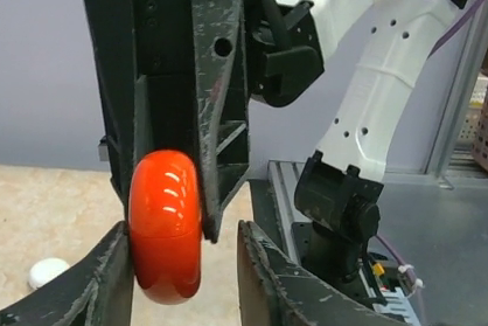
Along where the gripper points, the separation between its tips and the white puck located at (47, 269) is 17.4 centimetres.
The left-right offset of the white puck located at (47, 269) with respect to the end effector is 16.3 centimetres to the left.
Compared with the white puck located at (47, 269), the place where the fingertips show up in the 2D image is higher.
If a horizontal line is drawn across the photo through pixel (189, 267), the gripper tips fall above it.
